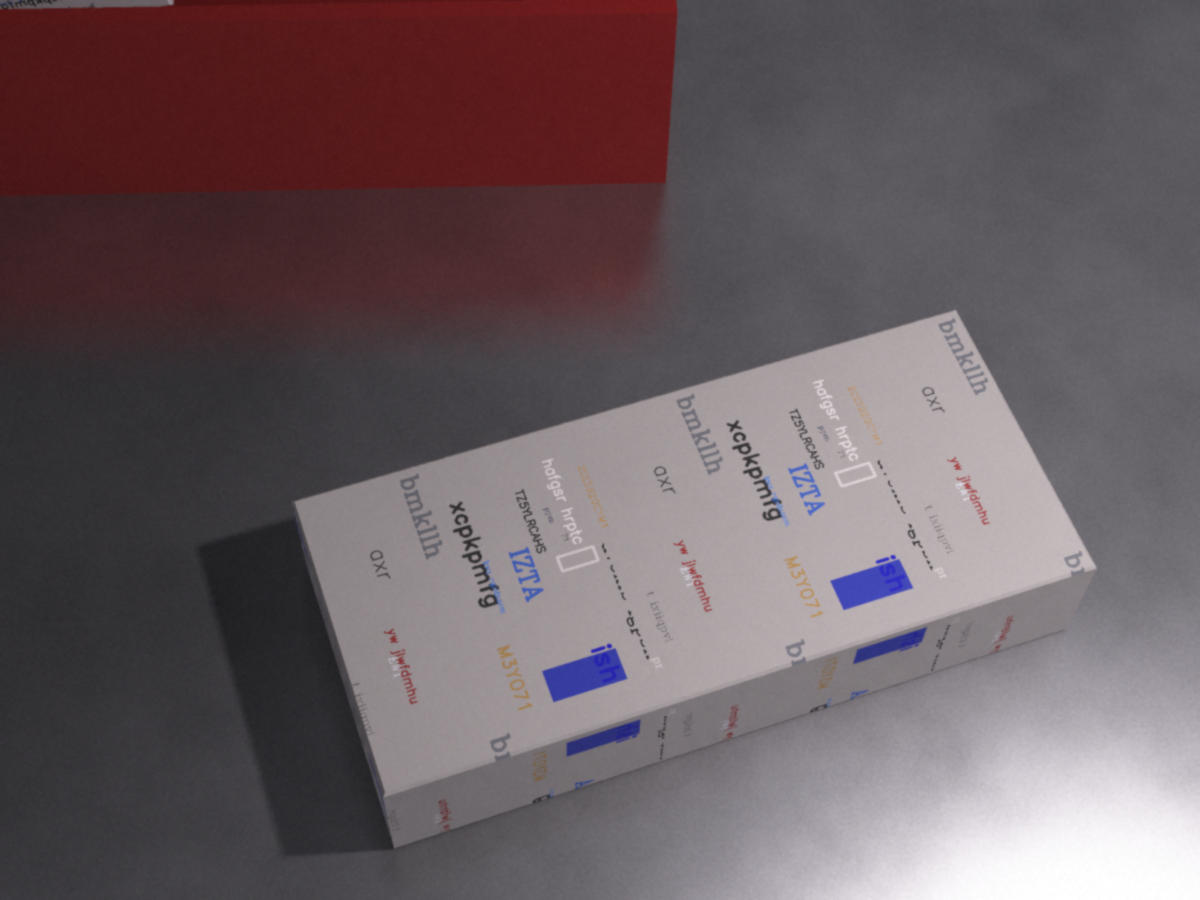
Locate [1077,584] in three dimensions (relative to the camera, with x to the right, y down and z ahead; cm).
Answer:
(12.4, 3.5, 50.4)

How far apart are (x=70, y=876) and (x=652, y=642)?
0.159 m

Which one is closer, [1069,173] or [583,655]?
[583,655]

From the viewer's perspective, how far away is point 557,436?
0.517 metres

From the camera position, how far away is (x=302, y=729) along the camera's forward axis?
512 mm

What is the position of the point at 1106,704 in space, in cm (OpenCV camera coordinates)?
(13.6, 6.8, 51.9)

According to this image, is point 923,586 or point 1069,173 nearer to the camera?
point 923,586

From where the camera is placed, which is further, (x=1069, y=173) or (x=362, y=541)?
(x=1069, y=173)

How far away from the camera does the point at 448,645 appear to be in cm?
48.4

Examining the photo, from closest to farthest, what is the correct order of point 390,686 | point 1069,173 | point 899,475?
point 390,686 → point 899,475 → point 1069,173

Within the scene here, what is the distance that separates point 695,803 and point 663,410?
104 millimetres

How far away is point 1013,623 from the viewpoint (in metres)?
0.512

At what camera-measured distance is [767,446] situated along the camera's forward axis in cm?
51.6

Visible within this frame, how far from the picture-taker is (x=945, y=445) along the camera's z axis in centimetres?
51.7

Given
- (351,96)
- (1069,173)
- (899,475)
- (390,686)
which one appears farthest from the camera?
(1069,173)

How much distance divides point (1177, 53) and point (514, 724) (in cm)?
33.5

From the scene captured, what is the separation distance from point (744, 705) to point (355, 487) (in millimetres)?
116

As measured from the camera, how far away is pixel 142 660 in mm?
521

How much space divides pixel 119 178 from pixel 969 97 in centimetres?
27.2

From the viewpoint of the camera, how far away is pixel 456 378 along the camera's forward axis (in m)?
0.570

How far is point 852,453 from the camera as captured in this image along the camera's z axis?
20.29 inches

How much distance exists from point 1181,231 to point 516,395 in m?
0.215

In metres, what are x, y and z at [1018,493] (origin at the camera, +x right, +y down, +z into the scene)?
(0.110, 0.011, 0.510)
